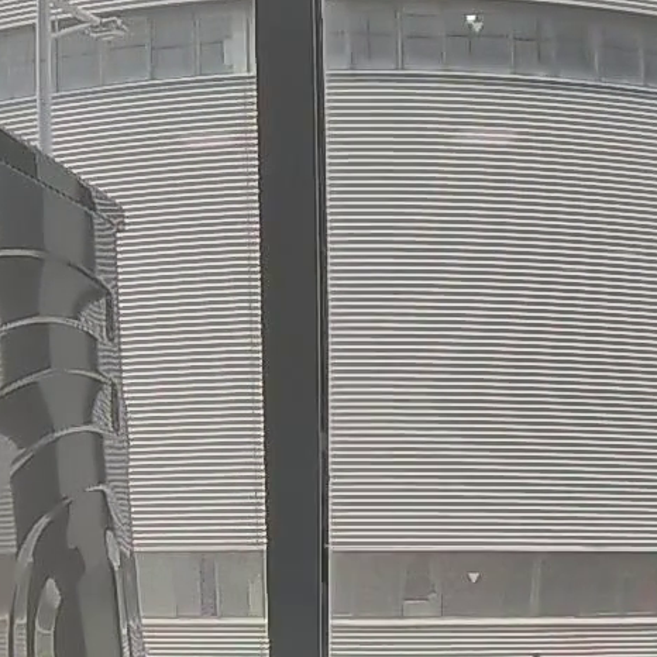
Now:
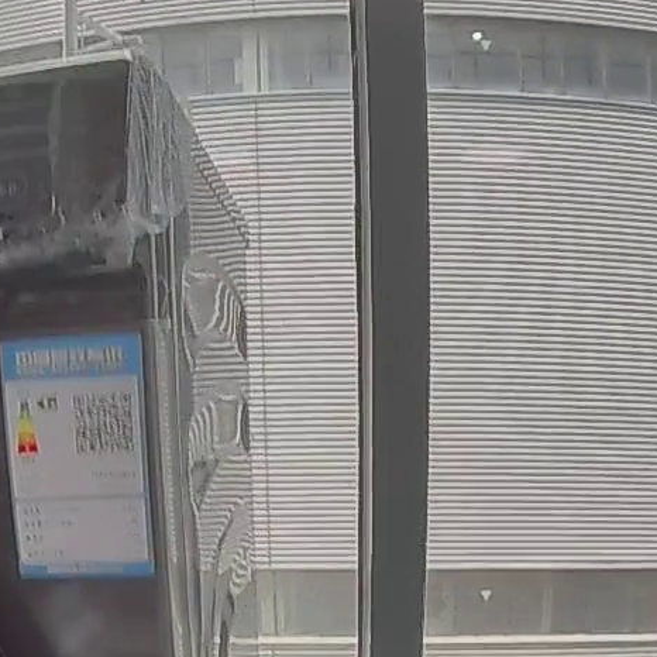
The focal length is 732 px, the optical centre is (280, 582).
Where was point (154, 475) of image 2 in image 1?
out of view
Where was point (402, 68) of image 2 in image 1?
[301, 51]
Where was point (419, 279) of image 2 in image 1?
[309, 256]
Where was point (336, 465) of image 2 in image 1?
[244, 444]
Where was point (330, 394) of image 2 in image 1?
[237, 373]
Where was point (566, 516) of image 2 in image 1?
[480, 494]
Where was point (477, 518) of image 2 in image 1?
[389, 496]
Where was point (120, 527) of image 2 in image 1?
out of view
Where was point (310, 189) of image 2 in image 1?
[216, 169]
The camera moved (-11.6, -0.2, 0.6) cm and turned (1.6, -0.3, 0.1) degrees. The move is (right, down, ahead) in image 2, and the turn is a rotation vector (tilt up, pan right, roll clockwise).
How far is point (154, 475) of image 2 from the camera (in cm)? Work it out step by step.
Match in image 1: out of view, so can't triangulate
Estimated depth ≈ 32.3 cm
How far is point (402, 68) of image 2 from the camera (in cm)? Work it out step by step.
Match in image 1: (301, 51)
Lens distortion: too large to triangulate
Estimated depth ≈ 68.9 cm
